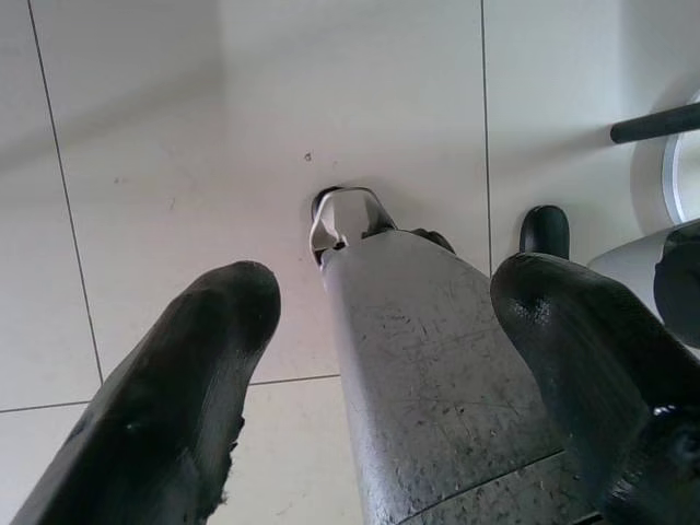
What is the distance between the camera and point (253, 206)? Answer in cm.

Approx. 62.9 centimetres

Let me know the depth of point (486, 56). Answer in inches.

Approx. 24.7 inches

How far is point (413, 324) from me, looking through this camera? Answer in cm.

Approx. 14.0 centimetres

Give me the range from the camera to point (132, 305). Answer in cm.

Approx. 63.9 centimetres

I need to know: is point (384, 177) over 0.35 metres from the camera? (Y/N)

Y

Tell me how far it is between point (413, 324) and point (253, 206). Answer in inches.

Approx. 20.6 inches

